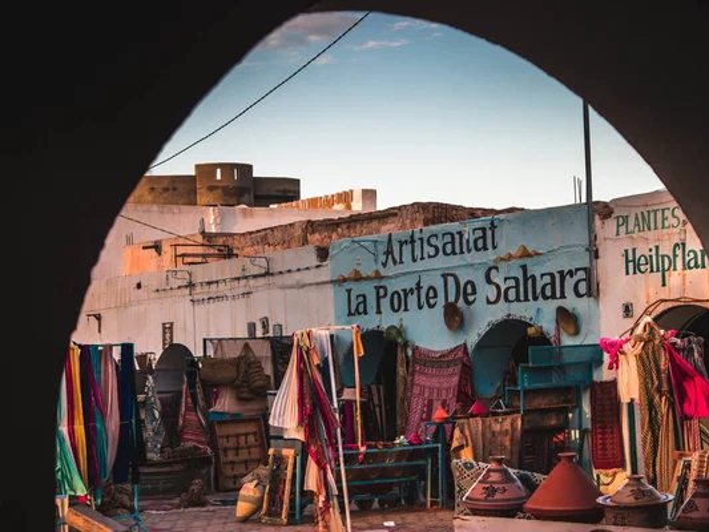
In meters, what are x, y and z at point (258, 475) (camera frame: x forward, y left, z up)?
(14.67, 1.23, -2.70)

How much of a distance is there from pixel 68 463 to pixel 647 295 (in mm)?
7195

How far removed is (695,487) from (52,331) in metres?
6.48

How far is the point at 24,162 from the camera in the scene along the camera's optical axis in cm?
197

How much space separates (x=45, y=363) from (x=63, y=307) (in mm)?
106

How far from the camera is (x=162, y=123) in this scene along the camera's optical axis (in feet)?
6.95

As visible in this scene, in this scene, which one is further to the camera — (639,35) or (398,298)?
(398,298)

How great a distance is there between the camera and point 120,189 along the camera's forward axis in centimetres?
209

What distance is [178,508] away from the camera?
15.9 meters

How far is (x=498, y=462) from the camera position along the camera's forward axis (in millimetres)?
8524

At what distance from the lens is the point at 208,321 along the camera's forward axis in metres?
22.9

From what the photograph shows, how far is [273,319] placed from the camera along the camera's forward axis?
812 inches

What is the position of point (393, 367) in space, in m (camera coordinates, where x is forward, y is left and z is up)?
(19.13, -0.65, -1.71)

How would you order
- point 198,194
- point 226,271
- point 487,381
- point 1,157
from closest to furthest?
point 1,157
point 487,381
point 226,271
point 198,194

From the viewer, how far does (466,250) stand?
16.4m

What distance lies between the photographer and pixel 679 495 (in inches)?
422

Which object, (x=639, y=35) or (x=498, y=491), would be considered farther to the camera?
(x=498, y=491)

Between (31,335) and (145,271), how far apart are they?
25.5 m

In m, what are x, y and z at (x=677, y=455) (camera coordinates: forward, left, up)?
(11.38, -3.22, -1.89)

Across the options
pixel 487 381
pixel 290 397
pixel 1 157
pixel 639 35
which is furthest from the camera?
pixel 487 381

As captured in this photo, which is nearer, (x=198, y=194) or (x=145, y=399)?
(x=145, y=399)

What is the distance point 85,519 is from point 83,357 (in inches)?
70.8

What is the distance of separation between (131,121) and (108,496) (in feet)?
39.6
